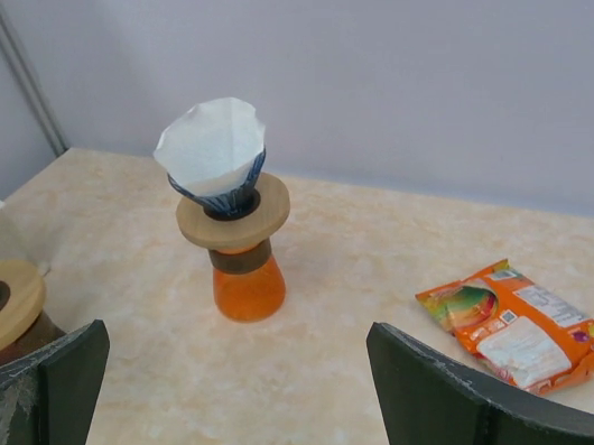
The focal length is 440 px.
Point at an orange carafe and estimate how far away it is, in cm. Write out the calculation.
Pixel: (250, 296)
Opposite edges: (215, 299), (284, 283)
Span in the image = √((284 - 215)² + (299 - 283)²) = 71 px
Real span ≈ 8.4 cm
Depth = focal length · real span / span in the image = 440 · 8.4 / 71 = 52.1 cm
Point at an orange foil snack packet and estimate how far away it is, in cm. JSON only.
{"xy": [534, 339], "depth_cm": 41.1}
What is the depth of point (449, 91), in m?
0.54
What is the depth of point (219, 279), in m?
0.50
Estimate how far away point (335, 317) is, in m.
0.51
